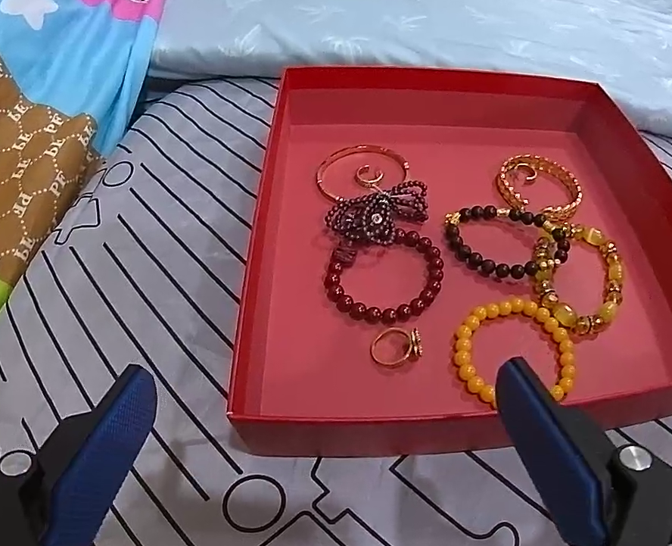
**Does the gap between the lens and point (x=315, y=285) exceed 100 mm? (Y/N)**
Y

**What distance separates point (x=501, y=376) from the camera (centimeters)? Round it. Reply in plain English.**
From the viewpoint of this photo, point (x=501, y=376) is 11 cm away.

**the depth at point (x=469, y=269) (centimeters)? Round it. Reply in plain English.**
In camera coordinates, point (x=469, y=269) has a depth of 25 cm.

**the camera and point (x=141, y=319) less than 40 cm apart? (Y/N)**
Y

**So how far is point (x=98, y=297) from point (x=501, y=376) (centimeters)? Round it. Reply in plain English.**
Measured point to point, point (x=98, y=297) and point (x=501, y=376) are 21 cm apart.

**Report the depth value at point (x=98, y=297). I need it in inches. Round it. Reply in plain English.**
In this image, the depth of point (x=98, y=297) is roughly 9 in.

